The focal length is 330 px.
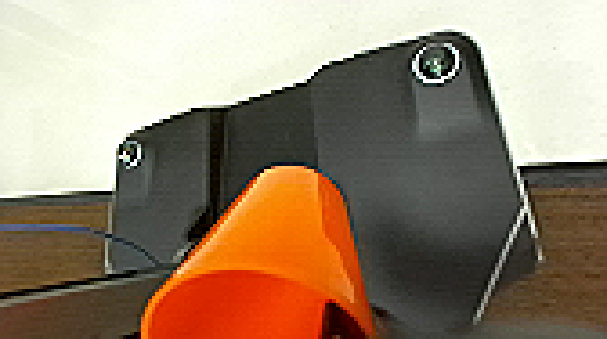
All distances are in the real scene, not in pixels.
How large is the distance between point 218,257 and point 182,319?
0.092ft

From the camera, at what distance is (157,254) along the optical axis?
533 mm

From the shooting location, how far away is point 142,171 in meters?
0.59

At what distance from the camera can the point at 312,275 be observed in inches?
3.52

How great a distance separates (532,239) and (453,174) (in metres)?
0.10

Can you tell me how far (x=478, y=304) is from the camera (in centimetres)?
33.5

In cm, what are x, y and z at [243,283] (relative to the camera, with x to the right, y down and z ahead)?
(-2.2, 4.3, 12.4)

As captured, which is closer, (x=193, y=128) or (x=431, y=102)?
(x=431, y=102)

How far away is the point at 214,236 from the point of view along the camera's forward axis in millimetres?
111

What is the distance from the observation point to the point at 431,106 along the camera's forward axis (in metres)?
0.41

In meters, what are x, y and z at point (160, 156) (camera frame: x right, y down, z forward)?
(-0.253, -0.022, 0.583)

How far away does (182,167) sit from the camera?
0.56 m

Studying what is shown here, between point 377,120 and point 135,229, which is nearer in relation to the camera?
point 377,120

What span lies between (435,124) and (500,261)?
17.0 centimetres

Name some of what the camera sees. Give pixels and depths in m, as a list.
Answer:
- orange-red plastic bowl [261, 261]: 0.091 m

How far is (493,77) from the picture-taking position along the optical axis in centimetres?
48.0

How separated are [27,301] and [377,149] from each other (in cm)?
36.3

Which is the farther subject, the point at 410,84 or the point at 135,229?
the point at 135,229
